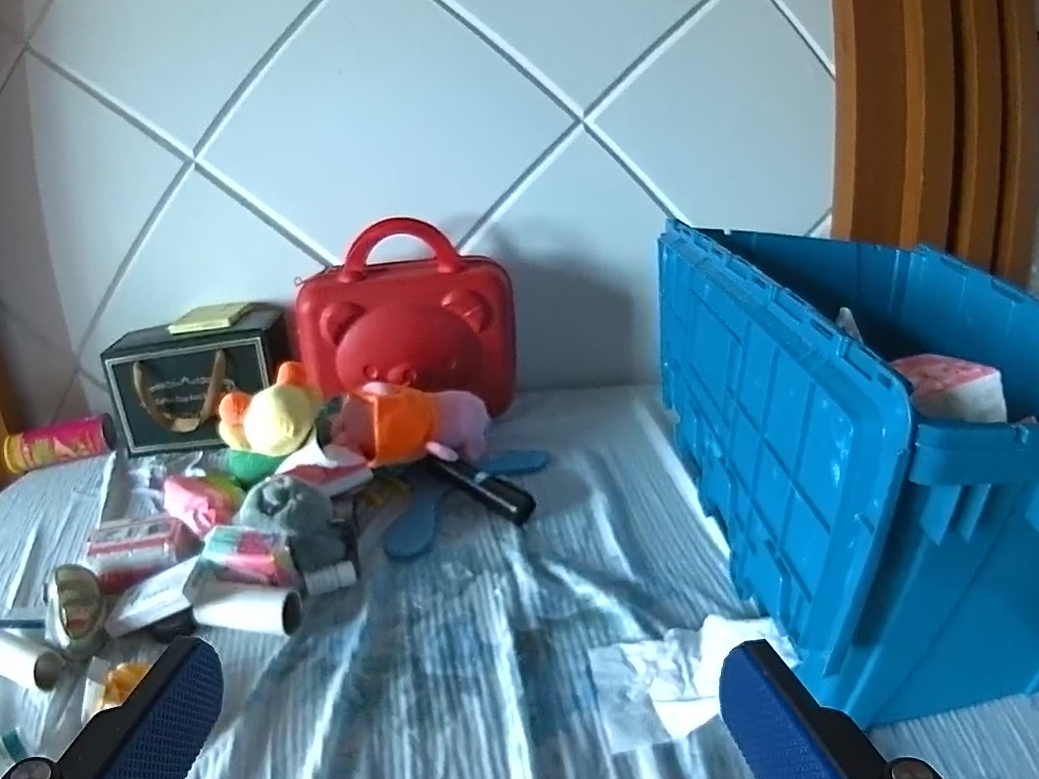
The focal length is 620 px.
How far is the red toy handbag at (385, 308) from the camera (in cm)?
82.7
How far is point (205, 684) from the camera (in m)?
0.101
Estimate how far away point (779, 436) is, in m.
0.360
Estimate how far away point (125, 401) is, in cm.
82.4
